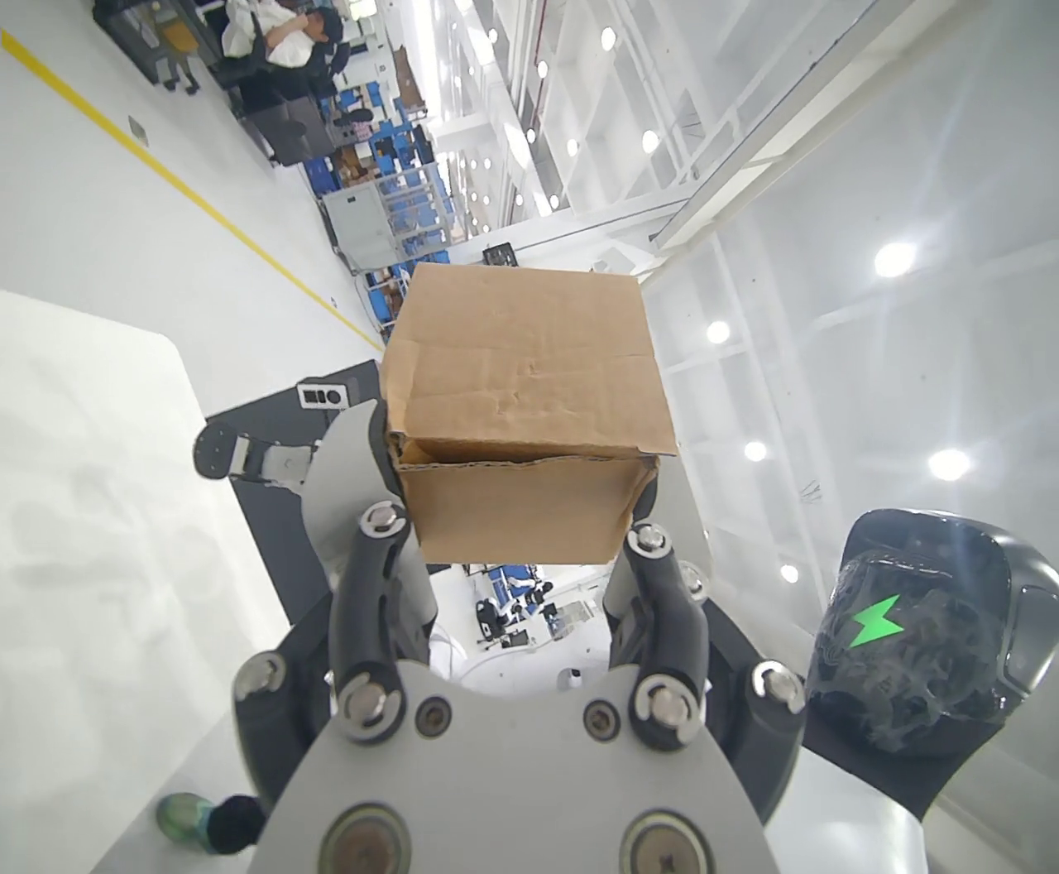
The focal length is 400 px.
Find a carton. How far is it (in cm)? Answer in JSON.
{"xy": [521, 371], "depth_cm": 10.6}
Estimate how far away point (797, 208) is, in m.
5.498
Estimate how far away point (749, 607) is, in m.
7.423
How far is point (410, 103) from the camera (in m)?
6.598
